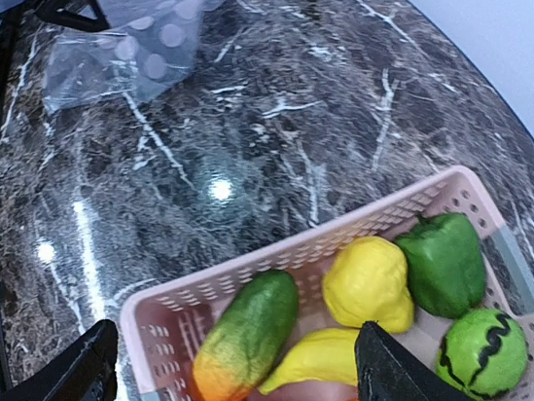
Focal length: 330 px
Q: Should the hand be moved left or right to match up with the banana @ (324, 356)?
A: Right.
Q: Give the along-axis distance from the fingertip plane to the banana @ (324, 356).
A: 6.0cm.
